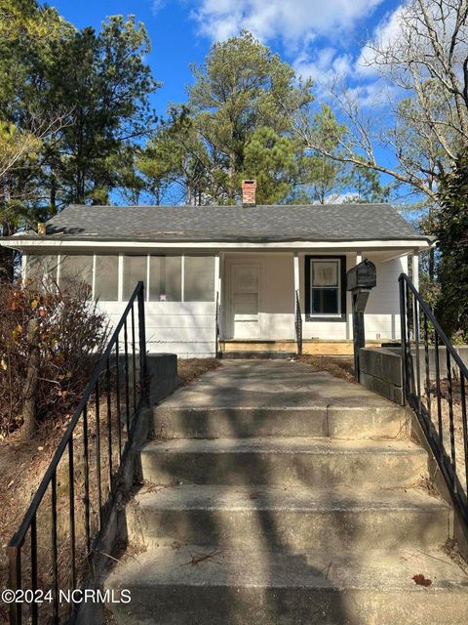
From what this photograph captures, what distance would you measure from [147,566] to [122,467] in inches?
23.1

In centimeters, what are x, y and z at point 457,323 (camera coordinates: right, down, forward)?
(529, 27, 1069)

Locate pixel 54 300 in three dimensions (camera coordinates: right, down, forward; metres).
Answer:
(-1.33, -0.09, 3.34)

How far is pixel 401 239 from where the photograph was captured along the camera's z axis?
970cm

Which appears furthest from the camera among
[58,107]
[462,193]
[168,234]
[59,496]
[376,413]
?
[58,107]

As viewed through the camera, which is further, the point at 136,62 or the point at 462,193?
the point at 136,62

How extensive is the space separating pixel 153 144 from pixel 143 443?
1887cm

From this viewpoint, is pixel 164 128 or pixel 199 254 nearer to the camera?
pixel 199 254

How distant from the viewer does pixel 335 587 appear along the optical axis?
2107 millimetres

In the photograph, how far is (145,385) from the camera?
3320mm

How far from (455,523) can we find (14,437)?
9.23 ft

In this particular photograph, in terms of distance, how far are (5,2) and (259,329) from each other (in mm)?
13358

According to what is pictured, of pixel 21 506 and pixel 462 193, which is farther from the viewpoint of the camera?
pixel 462 193

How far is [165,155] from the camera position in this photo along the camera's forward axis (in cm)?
2011

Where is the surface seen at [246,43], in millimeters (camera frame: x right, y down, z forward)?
(629, -13872, 23328)

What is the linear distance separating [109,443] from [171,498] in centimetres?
49

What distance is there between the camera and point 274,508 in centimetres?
249

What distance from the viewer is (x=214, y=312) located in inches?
380

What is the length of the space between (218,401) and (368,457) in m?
1.26

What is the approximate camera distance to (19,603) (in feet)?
5.36

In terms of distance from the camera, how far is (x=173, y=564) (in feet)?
7.54

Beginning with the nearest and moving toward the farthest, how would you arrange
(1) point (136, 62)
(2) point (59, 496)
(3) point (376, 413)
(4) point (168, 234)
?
(2) point (59, 496), (3) point (376, 413), (4) point (168, 234), (1) point (136, 62)

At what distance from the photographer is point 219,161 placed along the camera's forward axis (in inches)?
926
